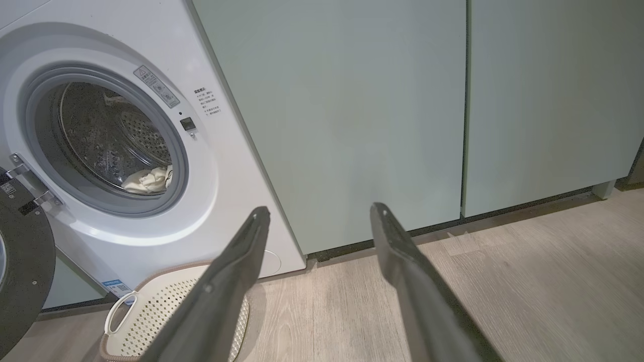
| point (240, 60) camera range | 403 mm |
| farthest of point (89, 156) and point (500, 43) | point (89, 156) |
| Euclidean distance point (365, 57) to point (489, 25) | 216 mm |
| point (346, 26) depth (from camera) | 387 mm |
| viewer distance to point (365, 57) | 411 mm |
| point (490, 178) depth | 557 mm |
